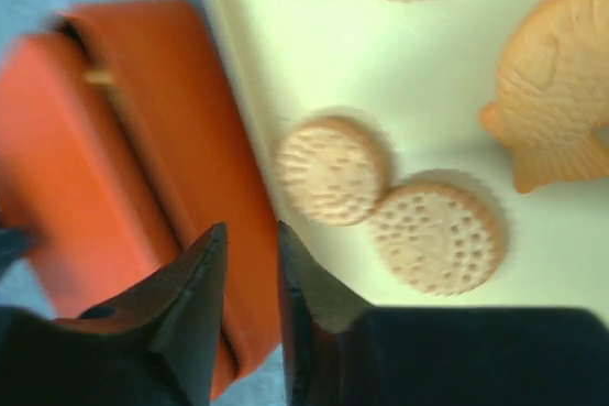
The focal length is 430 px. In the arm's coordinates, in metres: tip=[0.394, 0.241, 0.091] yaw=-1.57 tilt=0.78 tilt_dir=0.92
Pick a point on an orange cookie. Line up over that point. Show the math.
Orange cookie: at (331, 167)
Where the gripper would land: (327, 185)
Error right in the image ≈ 0.001 m
Error up in the image ≈ 0.008 m
Image right, in the arm's axes = (cos(yaw), sin(yaw)) = (cos(-1.57), sin(-1.57)) = (0.001, -1.000)
Image up, in the arm's axes = (-sin(yaw), cos(yaw)) = (1.000, 0.001)
Move = error right × image right + error up × image up = 0.001 × (0.001, -1.000) + 0.008 × (1.000, 0.001) = (0.008, -0.001) m
New position = tip + move = (0.394, 0.241) + (0.008, -0.001) = (0.402, 0.240) m
Distance to move = √(0.008² + (-0.001)²) = 0.008 m
Lined up already (within 0.02 m)? 0.008 < 0.02, so yes
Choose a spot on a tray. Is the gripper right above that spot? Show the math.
Tray: at (312, 45)
Where the gripper would land: (327, 185)
Error right in the image ≈ -0.016 m
Error up in the image ≈ 0.055 m
Image right, in the arm's axes = (cos(yaw), sin(yaw)) = (cos(-1.57), sin(-1.57)) = (0.001, -1.000)
Image up, in the arm's axes = (-sin(yaw), cos(yaw)) = (1.000, 0.001)
Move = error right × image right + error up × image up = -0.016 × (0.001, -1.000) + 0.055 × (1.000, 0.001) = (0.055, 0.016) m
New position = tip + move = (0.394, 0.241) + (0.055, 0.016) = (0.449, 0.257) m
Distance to move = √(0.055² + 0.016²) = 0.057 m
Lined up (within 0.02 m)? 0.057 ≥ 0.02, so no
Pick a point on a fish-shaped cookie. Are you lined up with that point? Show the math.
Fish-shaped cookie: at (549, 109)
Where the gripper would land: (327, 185)
Error right in the image ≈ 0.072 m
Error up in the image ≈ 0.046 m
Image right, in the arm's axes = (cos(yaw), sin(yaw)) = (cos(-1.57), sin(-1.57)) = (0.001, -1.000)
Image up, in the arm's axes = (-sin(yaw), cos(yaw)) = (1.000, 0.001)
Move = error right × image right + error up × image up = 0.072 × (0.001, -1.000) + 0.046 × (1.000, 0.001) = (0.046, -0.072) m
New position = tip + move = (0.394, 0.241) + (0.046, -0.072) = (0.440, 0.169) m
Distance to move = √(0.046² + (-0.072)²) = 0.085 m
Lined up (within 0.02 m)? 0.085 ≥ 0.02, so no
